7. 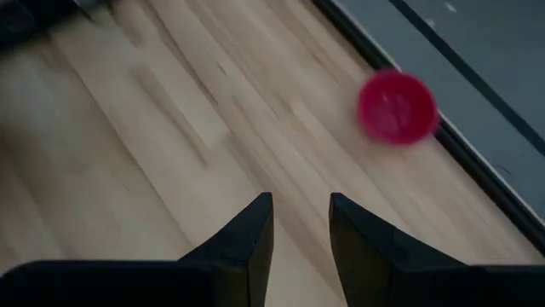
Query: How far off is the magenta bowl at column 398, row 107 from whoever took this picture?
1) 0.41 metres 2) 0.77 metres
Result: 1)
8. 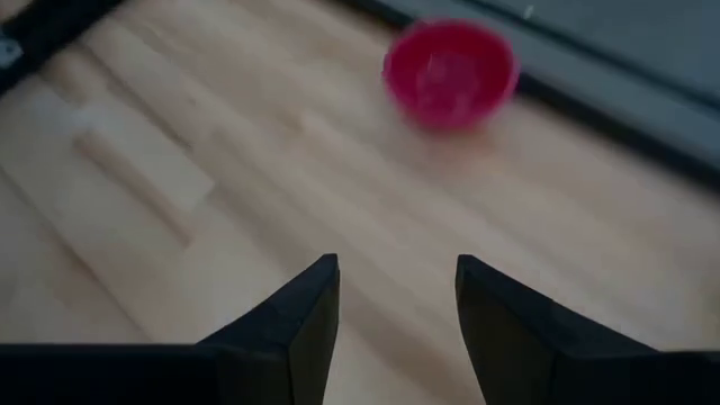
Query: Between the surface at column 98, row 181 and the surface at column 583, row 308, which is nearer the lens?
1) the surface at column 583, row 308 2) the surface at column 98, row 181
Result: 1)
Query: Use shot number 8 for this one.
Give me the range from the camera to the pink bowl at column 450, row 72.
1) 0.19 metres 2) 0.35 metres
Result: 2)
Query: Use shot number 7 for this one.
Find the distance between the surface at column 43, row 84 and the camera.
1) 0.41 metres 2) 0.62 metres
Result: 1)
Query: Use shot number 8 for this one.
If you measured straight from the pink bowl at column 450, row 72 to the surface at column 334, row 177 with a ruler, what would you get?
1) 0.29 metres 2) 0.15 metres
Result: 2)
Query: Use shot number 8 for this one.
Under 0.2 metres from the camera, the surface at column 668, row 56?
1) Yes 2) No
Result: 2)
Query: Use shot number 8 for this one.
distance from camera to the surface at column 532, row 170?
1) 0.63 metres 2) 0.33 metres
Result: 2)
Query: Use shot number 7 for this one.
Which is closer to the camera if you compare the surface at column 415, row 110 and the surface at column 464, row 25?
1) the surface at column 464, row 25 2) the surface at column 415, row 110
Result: 2)
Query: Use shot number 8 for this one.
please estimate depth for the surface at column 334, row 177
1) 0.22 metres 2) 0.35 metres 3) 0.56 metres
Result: 2)
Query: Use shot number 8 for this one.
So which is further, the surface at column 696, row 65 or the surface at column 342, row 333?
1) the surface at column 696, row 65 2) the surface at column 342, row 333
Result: 1)
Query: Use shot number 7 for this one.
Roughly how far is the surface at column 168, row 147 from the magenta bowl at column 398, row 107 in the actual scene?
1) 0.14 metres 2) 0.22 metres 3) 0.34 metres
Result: 3)
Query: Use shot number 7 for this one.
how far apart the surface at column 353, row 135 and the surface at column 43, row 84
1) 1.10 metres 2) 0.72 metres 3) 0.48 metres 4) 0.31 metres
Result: 3)
